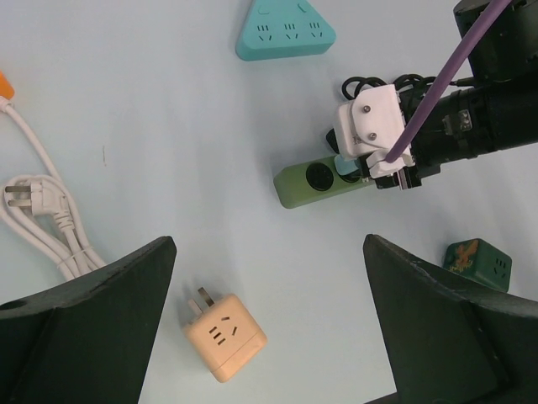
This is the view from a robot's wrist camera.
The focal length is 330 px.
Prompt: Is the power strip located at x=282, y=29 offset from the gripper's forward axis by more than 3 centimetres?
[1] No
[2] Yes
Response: 2

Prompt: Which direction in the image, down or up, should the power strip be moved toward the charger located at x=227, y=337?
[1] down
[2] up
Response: 1

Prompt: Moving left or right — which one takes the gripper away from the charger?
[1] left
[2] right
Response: 2

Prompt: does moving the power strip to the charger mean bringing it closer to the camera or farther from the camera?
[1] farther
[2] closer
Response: 2

